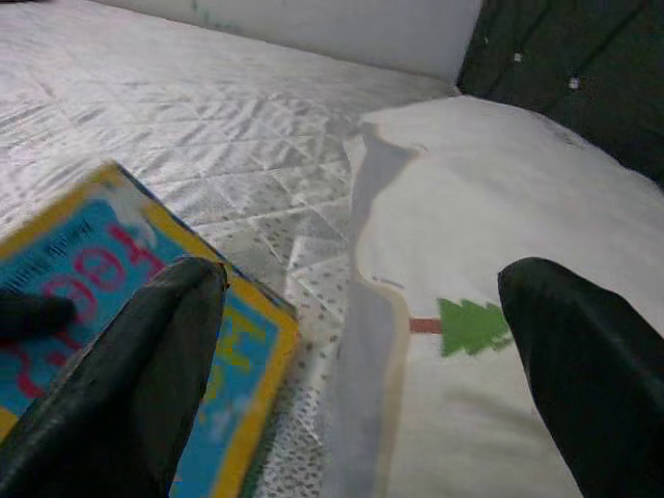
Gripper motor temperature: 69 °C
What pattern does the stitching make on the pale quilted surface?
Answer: Diamonds
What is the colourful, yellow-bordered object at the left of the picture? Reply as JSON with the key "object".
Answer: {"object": "book"}
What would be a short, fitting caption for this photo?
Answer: Robot gripper above a quilted surface
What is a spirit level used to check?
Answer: A spirit level is used to check whether a surface is perfectly horizontal or vertical.
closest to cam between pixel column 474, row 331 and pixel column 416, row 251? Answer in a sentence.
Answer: The nearer to the camera, of pixel column 474, row 331 and pixel column 416, row 251, is pixel column 474, row 331.
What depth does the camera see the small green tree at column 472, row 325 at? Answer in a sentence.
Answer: In this image, the depth of the small green tree at column 472, row 325 is roughly 22.5 centimetres.
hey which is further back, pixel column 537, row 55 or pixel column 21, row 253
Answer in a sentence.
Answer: Depth comparison of pixel column 537, row 55 and pixel column 21, row 253: the farther is pixel column 537, row 55.
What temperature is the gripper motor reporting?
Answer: The gripper motor is reporting 69 °C.
